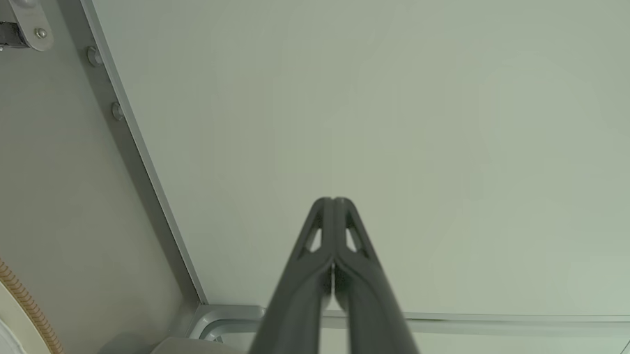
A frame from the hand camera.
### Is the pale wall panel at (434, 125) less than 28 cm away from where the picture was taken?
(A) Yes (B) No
B

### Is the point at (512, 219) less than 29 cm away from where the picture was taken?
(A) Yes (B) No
B

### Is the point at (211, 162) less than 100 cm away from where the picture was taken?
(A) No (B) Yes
B

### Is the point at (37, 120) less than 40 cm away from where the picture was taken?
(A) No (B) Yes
A

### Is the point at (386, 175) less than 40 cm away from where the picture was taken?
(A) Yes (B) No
B

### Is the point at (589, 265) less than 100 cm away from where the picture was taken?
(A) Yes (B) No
A

